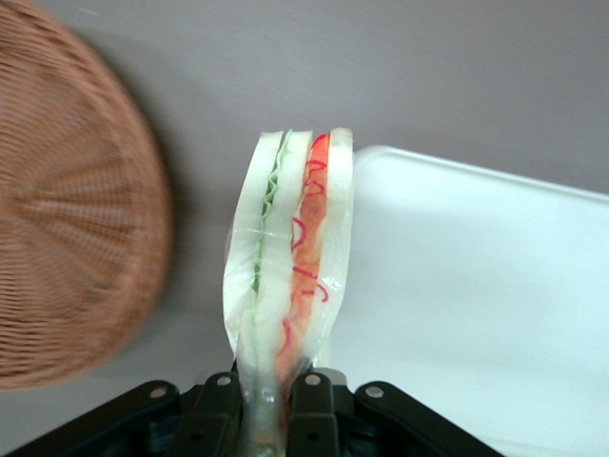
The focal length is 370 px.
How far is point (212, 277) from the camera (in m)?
0.320
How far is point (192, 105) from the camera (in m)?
0.285
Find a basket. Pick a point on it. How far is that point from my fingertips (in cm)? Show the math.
Where the fingertips would meet: at (279, 351), depth ~ 16.3 cm
Basket: at (86, 230), depth ~ 29.8 cm
Forward = object depth - fingertip depth = 29.8 - 16.3 = 13.5 cm
Right of the fingertips ~ -16.7 cm
Down from the fingertips ~ -5.4 cm
Straight-line distance = sqrt(forward**2 + right**2 + down**2) = sqrt(13.5**2 + (-16.7)**2 + (-5.4)**2) = 22.1 cm
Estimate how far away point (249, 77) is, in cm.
28.1
